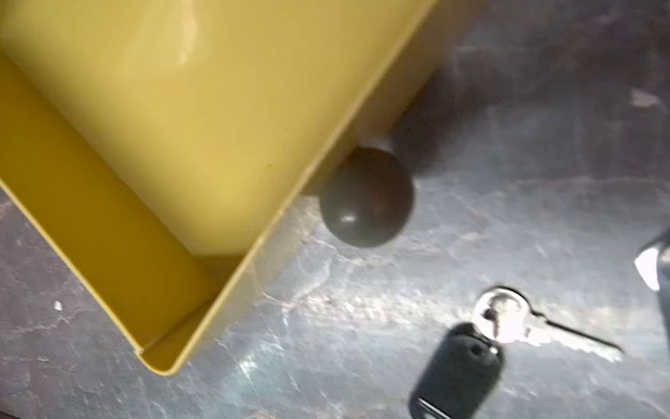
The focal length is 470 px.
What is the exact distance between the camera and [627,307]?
0.157 metres

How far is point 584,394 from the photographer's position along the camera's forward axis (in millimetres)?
168

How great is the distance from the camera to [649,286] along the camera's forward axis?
0.505 ft

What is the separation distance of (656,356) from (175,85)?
0.195 meters

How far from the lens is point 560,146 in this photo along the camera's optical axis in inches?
6.09

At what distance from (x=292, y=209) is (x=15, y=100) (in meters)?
0.177

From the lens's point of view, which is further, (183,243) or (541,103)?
(183,243)

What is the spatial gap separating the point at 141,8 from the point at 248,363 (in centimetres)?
16.2

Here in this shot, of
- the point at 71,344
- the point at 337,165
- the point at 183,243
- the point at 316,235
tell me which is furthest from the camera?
the point at 71,344

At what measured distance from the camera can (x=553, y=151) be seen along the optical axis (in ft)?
0.511

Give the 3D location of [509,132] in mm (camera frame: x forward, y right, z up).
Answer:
(159, 51, 21)

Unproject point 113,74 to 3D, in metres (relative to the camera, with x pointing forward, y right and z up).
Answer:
(0.215, -0.106, 0.060)

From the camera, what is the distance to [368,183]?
141mm

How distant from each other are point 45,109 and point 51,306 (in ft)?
0.472

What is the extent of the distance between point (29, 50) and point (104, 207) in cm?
9.4

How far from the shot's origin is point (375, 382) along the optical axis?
0.202 metres

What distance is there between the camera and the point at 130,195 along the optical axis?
0.744ft

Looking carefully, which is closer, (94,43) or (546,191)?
(546,191)

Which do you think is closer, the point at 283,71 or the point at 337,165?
the point at 337,165

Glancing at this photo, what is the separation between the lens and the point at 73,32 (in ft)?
0.715

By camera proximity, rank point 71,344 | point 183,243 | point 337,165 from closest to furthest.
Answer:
point 337,165 → point 183,243 → point 71,344

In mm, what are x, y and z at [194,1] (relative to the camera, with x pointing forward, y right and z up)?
(189, -57, 77)

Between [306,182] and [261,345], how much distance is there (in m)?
0.124
